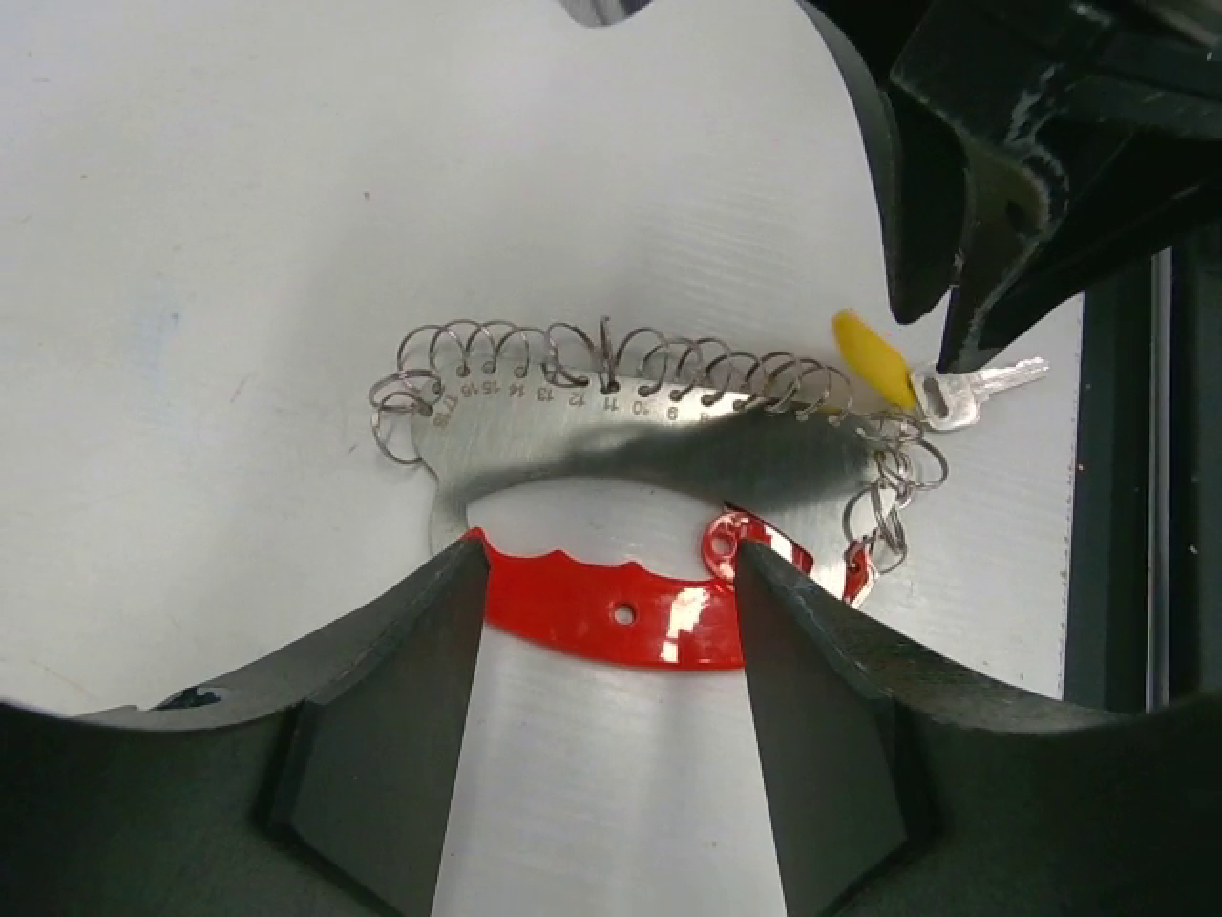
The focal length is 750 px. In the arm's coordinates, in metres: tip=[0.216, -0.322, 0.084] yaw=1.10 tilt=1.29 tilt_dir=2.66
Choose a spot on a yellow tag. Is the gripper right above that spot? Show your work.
Yellow tag: pixel (875, 362)
Going straight down, the gripper lands at: (582, 634)
Gap right in the picture: about 0.098 m
Gap up in the picture: about 0.091 m
Picture right, in the arm's axes = (cos(yaw), sin(yaw)) = (cos(1.10), sin(1.10)) = (0.454, 0.891)
Picture up, in the arm's axes = (-sin(yaw), cos(yaw)) = (-0.891, 0.454)
Move = gap right * picture right + gap up * picture up = 0.098 * (0.454, 0.891) + 0.091 * (-0.891, 0.454) = (-0.037, 0.129) m
New position = tip + move = (0.216, -0.322) + (-0.037, 0.129) = (0.179, -0.193) m
Length of the move = sqrt((-0.037)^2 + 0.129^2) = 0.134 m
Lined up (within 0.02 m)? 0.134 >= 0.02, so no
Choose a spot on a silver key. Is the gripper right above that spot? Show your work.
Silver key: pixel (951, 400)
Going straight down, the gripper lands at: (582, 634)
Gap right in the picture: about 0.124 m
Gap up in the picture: about 0.079 m
Picture right, in the arm's axes = (cos(yaw), sin(yaw)) = (cos(1.10), sin(1.10)) = (0.454, 0.891)
Picture up, in the arm's axes = (-sin(yaw), cos(yaw)) = (-0.891, 0.454)
Move = gap right * picture right + gap up * picture up = 0.124 * (0.454, 0.891) + 0.079 * (-0.891, 0.454) = (-0.014, 0.146) m
New position = tip + move = (0.216, -0.322) + (-0.014, 0.146) = (0.202, -0.176) m
Length of the move = sqrt((-0.014)^2 + 0.146^2) = 0.147 m
Lined up (within 0.02 m)? 0.147 >= 0.02, so no
